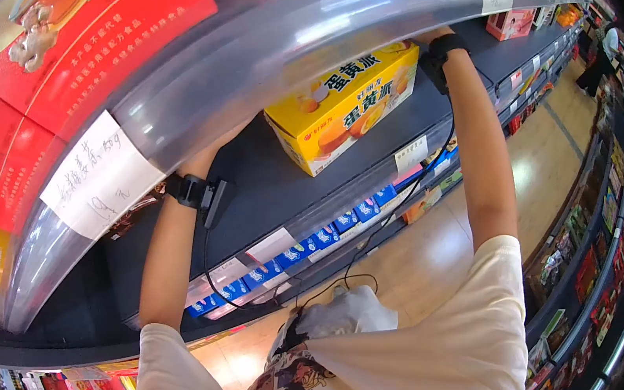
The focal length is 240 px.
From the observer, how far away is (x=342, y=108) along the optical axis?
26.7 centimetres

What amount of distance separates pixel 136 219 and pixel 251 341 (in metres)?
1.33

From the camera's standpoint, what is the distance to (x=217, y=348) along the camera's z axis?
1314 millimetres

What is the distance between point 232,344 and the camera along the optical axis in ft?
4.33

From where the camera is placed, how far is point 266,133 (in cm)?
33.7

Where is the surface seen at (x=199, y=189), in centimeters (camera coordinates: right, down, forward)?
(-13.3, -0.7, 26.5)

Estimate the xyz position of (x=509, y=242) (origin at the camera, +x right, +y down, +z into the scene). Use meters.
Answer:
(0.199, 0.046, 0.179)

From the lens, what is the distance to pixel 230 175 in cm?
32.6

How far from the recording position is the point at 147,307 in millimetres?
231

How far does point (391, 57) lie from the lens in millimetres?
268

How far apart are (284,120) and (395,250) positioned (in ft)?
4.04

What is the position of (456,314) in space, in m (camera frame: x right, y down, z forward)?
(0.148, 0.118, 0.190)

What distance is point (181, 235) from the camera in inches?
9.91

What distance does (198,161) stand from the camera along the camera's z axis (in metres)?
0.25

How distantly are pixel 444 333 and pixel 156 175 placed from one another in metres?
0.27

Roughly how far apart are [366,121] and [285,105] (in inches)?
5.07
